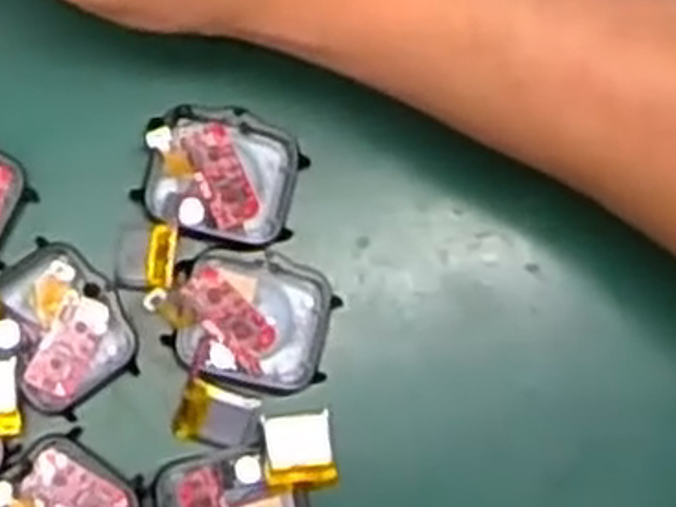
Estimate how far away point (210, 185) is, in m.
0.38
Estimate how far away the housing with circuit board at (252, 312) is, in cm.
38.5
